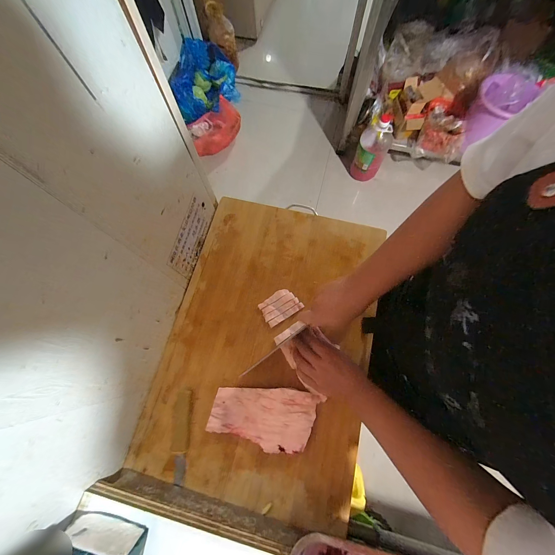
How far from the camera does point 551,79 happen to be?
47.30 inches

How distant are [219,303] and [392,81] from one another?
1.459 metres

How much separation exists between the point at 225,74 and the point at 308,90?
21.29 inches

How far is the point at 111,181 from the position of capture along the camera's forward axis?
0.270 m

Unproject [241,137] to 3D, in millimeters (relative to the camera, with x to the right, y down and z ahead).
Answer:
(-222, -851, 1469)

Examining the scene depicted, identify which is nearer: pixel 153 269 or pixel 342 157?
pixel 153 269

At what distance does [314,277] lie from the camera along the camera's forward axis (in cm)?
50.9

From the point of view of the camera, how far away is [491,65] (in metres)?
1.118

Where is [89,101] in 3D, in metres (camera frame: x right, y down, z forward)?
(-0.177, -0.166, 0.228)

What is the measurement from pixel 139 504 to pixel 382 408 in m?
0.362

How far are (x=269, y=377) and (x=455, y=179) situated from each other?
1.358 ft

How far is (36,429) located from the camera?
0.805 feet

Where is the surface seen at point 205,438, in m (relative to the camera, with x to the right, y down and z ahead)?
(-0.126, 0.281, 0.423)

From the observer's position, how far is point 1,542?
234 millimetres

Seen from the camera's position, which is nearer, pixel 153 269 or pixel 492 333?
pixel 492 333

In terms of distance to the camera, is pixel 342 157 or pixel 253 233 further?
pixel 342 157

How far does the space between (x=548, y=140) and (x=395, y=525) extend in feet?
4.337

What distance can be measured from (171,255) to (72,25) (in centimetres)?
28.2

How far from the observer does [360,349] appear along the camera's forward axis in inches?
17.92

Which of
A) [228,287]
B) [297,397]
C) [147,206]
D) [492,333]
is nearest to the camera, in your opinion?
[492,333]

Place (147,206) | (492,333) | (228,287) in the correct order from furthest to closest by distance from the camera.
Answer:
1. (228,287)
2. (147,206)
3. (492,333)

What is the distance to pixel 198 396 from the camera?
1.461 ft

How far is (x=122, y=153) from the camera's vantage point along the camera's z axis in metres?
0.278
